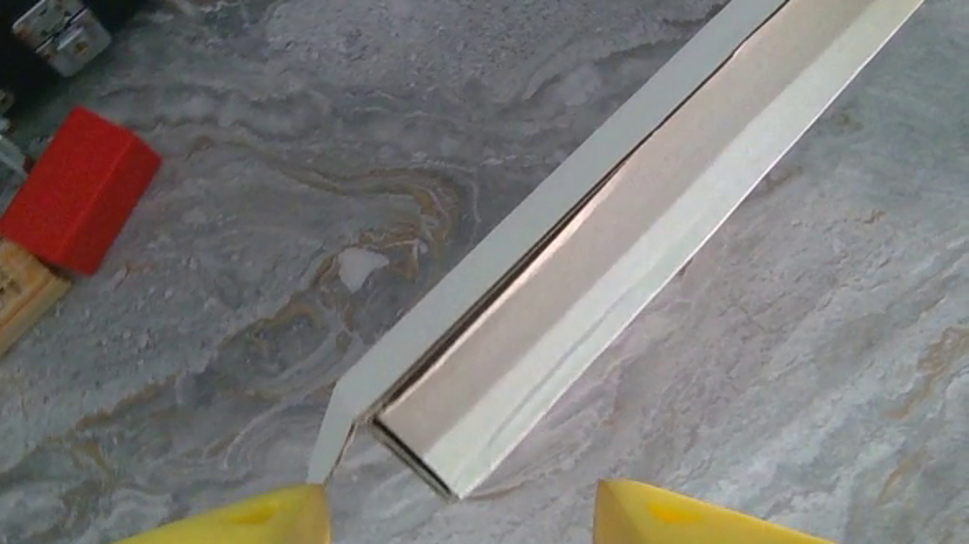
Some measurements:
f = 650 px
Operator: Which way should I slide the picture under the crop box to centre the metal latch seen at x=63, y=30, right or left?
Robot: right
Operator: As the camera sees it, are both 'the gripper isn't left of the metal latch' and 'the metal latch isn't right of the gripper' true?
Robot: yes
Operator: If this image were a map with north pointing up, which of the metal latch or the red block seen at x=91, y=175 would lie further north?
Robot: the metal latch
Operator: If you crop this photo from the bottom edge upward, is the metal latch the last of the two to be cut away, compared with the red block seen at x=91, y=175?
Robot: yes
